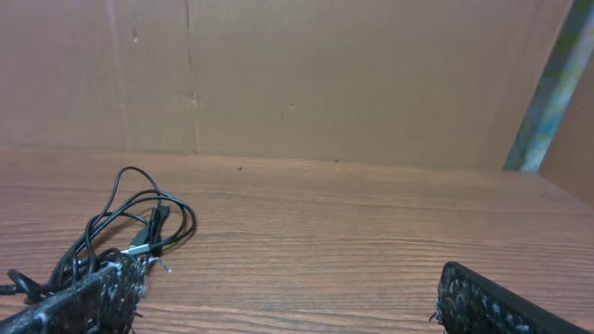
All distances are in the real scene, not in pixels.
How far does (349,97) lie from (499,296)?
1.783 feet

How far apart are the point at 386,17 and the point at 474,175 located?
0.358 meters

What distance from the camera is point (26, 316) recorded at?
60mm

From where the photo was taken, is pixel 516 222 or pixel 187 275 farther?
pixel 516 222

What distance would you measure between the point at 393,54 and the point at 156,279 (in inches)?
20.42

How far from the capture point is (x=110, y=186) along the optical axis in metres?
0.493

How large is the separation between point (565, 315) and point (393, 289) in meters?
0.174

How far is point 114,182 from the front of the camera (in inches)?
20.02

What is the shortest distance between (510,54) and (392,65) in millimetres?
215

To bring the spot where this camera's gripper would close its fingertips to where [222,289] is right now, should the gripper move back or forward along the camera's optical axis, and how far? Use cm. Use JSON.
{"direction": "forward", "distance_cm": 22.4}

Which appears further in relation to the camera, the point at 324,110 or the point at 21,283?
the point at 324,110

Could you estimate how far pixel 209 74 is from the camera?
571 millimetres

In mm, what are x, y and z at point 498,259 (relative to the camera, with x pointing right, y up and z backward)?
(262, -121, -383)

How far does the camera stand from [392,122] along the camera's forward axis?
0.603 m

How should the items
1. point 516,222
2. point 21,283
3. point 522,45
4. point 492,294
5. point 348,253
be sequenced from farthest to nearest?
1. point 522,45
2. point 516,222
3. point 348,253
4. point 21,283
5. point 492,294

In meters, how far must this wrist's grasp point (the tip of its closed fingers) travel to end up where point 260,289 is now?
0.248

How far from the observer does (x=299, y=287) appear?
327 mm

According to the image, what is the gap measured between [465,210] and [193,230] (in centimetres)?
42.3

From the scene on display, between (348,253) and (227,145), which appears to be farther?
(227,145)

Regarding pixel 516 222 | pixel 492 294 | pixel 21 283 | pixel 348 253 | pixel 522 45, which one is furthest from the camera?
pixel 522 45

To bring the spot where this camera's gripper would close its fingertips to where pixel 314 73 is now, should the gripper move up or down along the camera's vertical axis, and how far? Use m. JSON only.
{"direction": "up", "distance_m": 0.208}

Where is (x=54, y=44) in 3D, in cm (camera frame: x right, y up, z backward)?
(-44.4, 22.3, -55.2)

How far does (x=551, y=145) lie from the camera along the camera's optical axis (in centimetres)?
60.9

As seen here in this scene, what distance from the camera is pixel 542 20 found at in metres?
0.525

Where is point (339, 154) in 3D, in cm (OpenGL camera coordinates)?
(9.4, 2.3, -63.2)

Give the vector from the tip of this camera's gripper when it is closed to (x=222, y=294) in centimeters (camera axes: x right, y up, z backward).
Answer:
(-7.5, -10.0, -21.8)

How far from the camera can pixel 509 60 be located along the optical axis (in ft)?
1.810
